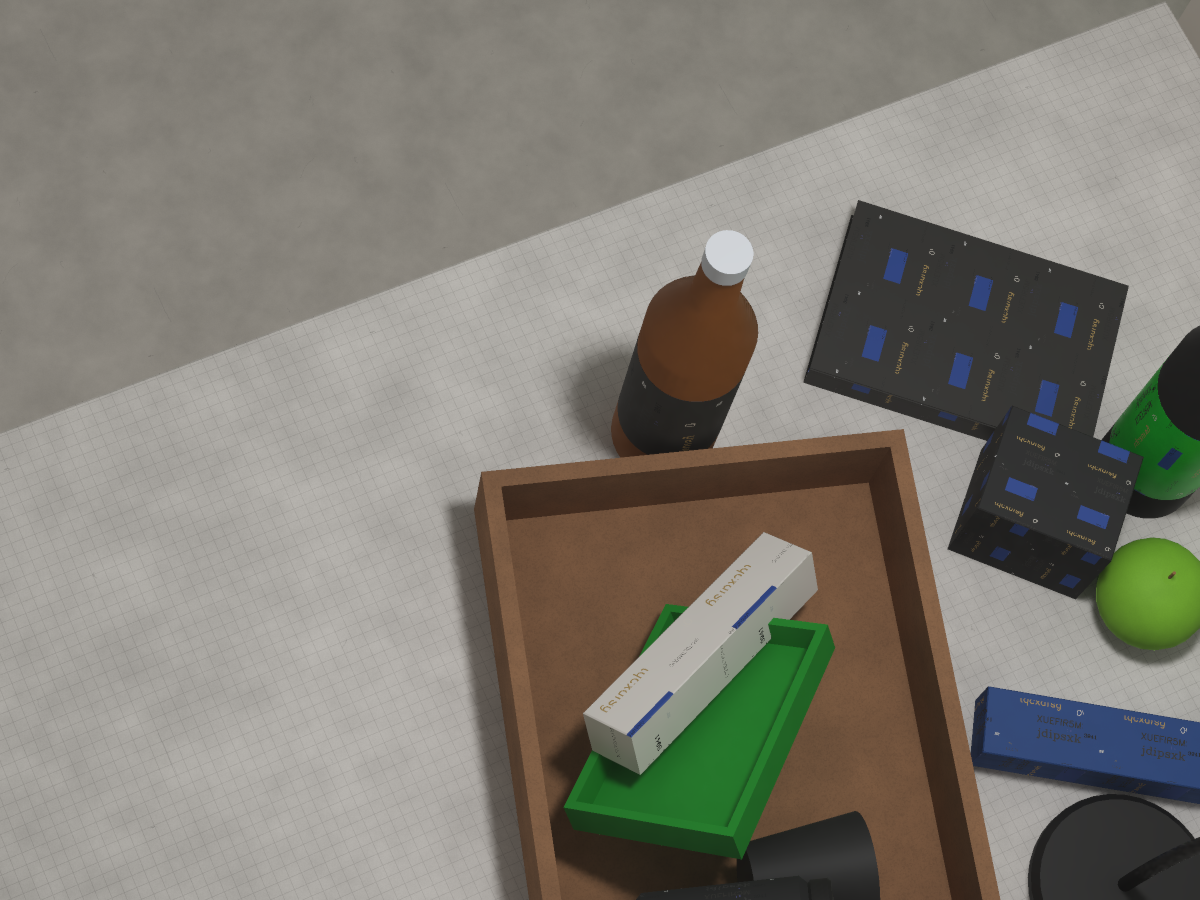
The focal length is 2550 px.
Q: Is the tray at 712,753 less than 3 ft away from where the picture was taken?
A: No
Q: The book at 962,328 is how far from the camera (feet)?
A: That's 6.2 ft.
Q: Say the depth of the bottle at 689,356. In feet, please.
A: I'd estimate 5.4 ft.
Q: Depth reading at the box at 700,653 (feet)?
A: The depth is 5.6 ft.
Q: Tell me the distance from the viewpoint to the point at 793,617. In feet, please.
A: 5.9 ft from the camera.
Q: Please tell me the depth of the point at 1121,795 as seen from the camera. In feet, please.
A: The point at 1121,795 sits about 5.8 ft away.
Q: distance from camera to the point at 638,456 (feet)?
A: About 5.8 ft.
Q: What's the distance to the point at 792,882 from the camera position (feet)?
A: Maybe 5.3 ft.
